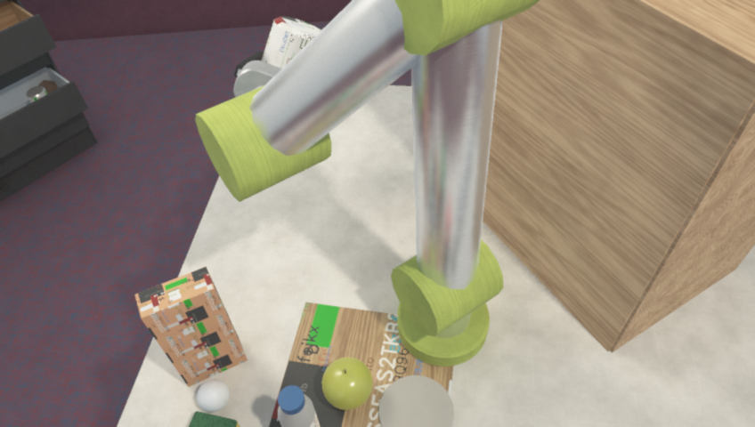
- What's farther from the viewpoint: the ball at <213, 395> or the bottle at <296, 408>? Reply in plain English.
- The ball, by depth.
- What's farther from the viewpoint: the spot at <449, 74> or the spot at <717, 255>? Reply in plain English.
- The spot at <717, 255>, by depth.
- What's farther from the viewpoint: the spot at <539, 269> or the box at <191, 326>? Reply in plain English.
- The spot at <539, 269>, by depth.
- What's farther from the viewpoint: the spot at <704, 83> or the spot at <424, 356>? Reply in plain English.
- The spot at <424, 356>, by depth.
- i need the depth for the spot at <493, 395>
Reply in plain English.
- I'd estimate 79.1 centimeters.
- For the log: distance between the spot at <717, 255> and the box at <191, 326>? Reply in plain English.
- Straight line: 69.5 centimeters.
